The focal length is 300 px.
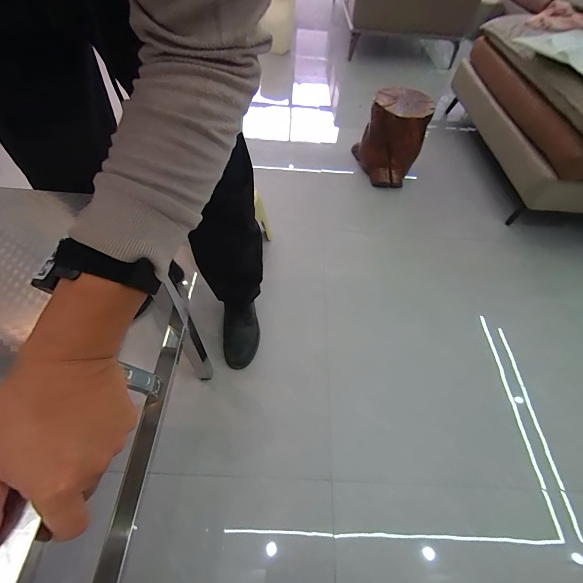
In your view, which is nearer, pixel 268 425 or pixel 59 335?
pixel 59 335

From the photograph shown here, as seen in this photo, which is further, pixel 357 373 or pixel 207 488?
pixel 357 373

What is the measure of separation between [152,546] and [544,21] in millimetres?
2009

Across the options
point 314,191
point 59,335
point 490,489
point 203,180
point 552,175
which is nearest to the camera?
point 59,335

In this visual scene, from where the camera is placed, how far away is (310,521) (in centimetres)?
63.8

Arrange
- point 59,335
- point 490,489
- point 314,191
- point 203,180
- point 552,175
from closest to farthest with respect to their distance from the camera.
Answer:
point 59,335
point 203,180
point 490,489
point 552,175
point 314,191

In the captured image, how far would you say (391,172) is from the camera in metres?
1.190

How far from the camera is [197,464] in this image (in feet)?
2.239

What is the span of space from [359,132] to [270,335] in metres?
1.535

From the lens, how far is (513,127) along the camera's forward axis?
1117mm

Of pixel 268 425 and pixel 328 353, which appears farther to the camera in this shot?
pixel 328 353

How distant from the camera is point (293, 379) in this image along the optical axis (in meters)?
0.828

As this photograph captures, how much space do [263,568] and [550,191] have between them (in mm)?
1412

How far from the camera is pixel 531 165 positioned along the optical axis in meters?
1.050

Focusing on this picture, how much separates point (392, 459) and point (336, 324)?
1.284ft

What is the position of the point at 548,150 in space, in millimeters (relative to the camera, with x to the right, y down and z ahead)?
(837, -458, 988)

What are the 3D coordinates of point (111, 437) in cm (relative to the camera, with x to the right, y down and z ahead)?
(-13.1, 10.6, 22.1)

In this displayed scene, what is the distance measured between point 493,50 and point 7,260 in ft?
8.836

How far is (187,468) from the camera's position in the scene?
0.677 m

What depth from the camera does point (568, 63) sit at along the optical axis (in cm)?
93.4

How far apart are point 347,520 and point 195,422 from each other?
0.398 m

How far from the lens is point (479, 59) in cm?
129.7

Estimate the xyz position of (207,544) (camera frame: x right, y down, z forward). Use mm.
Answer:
(-176, 532, 638)
